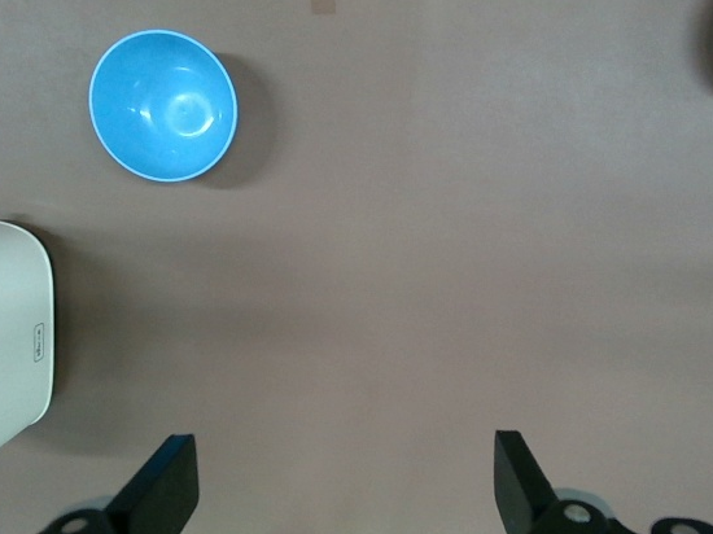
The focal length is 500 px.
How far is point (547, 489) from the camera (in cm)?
11.6
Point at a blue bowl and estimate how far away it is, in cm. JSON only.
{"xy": [161, 96], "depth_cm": 49.4}
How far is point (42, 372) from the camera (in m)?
0.527
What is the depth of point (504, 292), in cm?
55.2
